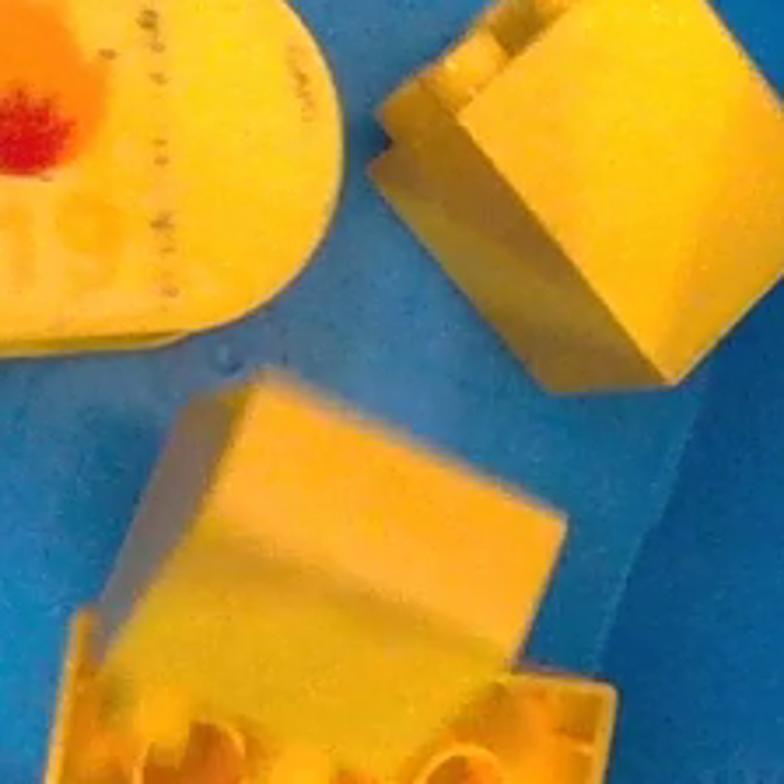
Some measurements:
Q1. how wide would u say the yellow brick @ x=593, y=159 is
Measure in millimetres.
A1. My estimate is 42 millimeters.

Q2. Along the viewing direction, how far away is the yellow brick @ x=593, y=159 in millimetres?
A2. I'd estimate 146 millimeters.

